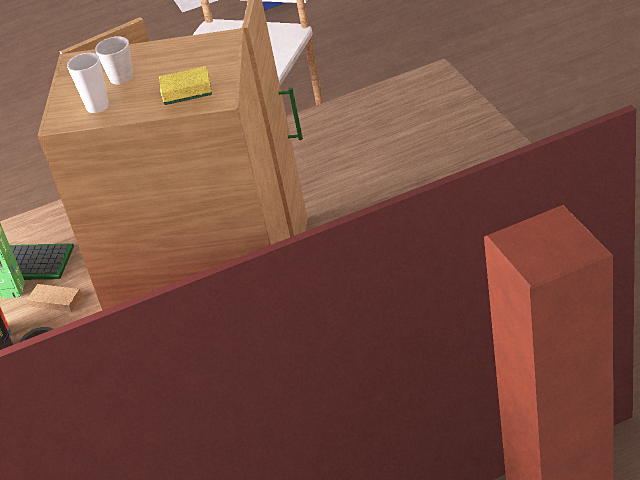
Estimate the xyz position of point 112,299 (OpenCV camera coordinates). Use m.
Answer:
(-0.462, 0.133, 2.765)

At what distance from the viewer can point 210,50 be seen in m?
2.625

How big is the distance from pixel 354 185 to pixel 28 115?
2.221 metres

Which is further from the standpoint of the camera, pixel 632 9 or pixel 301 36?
pixel 632 9

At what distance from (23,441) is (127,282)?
0.404 m

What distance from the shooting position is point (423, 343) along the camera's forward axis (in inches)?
115.75

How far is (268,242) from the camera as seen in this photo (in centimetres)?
266.6

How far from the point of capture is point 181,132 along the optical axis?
8.118ft

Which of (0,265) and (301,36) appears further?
(301,36)

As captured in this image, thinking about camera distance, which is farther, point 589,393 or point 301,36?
point 301,36

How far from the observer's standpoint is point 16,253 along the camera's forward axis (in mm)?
3329

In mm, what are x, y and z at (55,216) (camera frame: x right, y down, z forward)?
(-736, -65, 3456)

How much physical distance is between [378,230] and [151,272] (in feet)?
1.655

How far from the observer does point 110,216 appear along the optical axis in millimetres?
2611

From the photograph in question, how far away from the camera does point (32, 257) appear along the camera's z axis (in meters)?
3.305

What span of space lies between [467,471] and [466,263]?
2.357 feet

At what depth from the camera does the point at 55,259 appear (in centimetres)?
328.5
